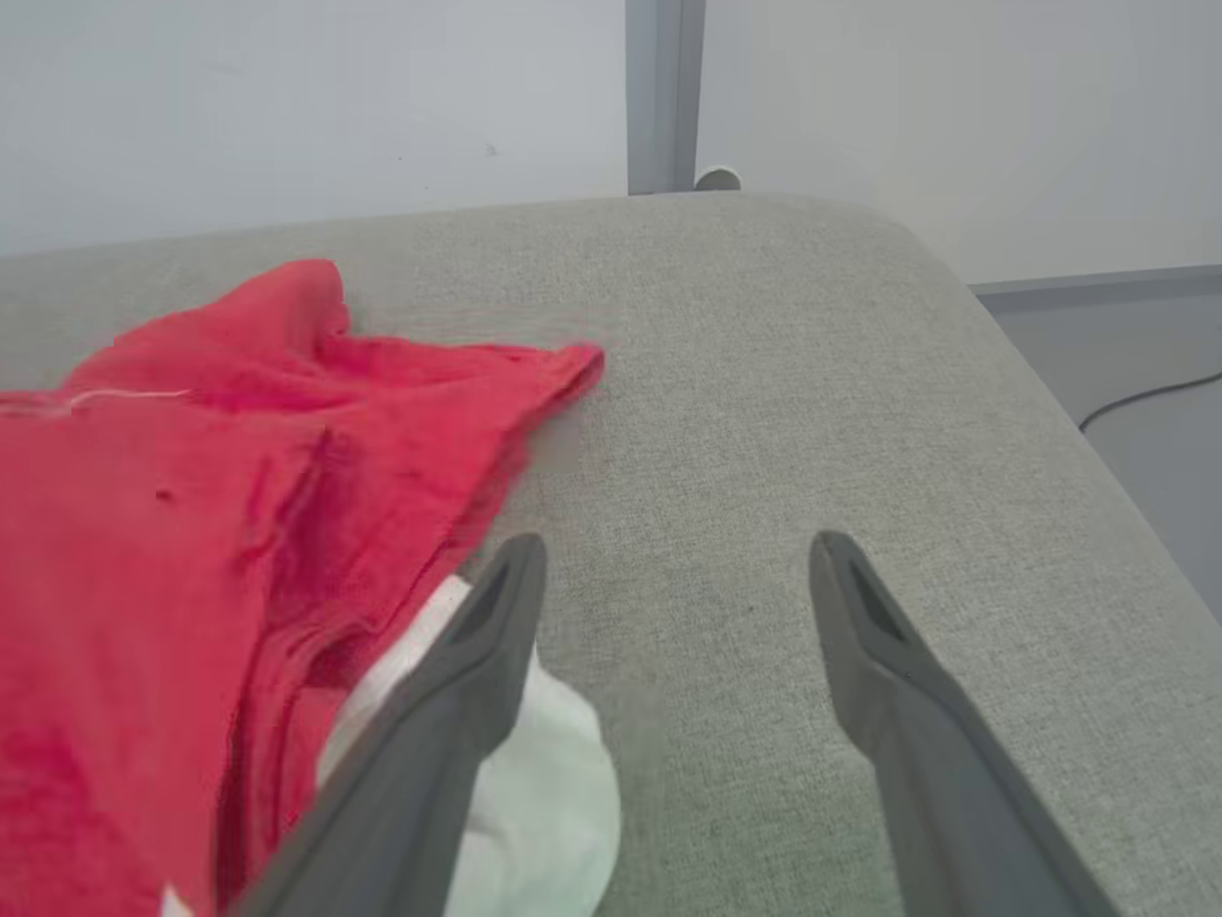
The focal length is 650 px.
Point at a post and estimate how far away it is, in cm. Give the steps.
Position in the image: (662, 72)
Endpoints: (625, 80), (700, 80)
Size in pixels = 700 - 625 = 75 px
Real size ~ 5.5 cm
Distance from the camera = focal length * real size / size in pixels = 650 * 5.5 / 75 = 47.7 cm
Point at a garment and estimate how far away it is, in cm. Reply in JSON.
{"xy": [83, 521], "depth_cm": 15.9}
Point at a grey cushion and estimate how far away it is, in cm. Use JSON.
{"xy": [822, 364], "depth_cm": 26.0}
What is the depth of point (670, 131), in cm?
48.3
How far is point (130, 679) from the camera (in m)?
0.146
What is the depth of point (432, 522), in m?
0.187
